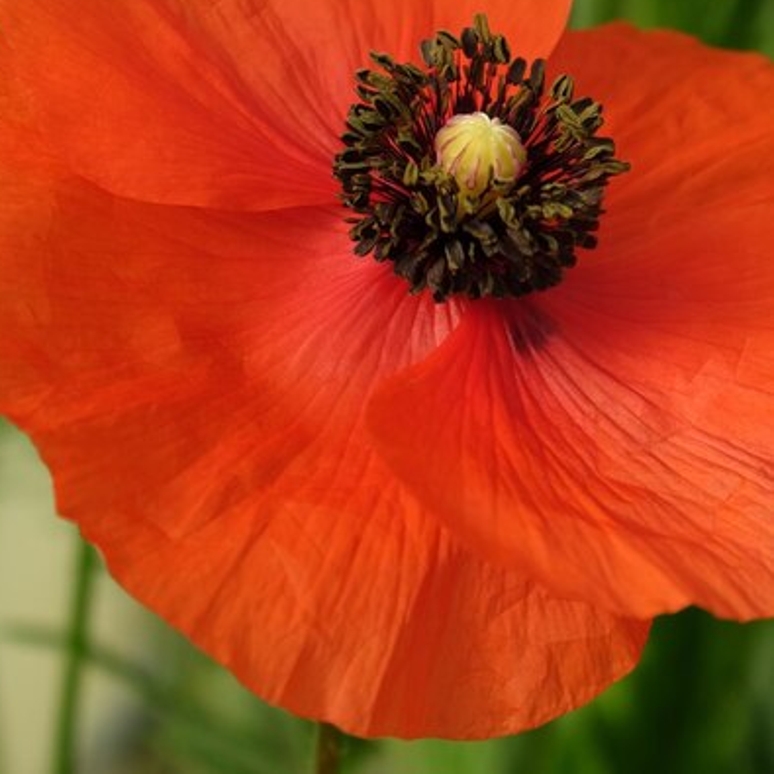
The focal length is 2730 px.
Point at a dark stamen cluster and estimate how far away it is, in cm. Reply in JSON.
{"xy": [432, 194], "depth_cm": 24.9}
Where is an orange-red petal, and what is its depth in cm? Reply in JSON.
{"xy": [232, 432], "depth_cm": 23.1}
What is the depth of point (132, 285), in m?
0.23
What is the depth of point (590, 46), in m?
0.26
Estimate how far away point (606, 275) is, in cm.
25.7
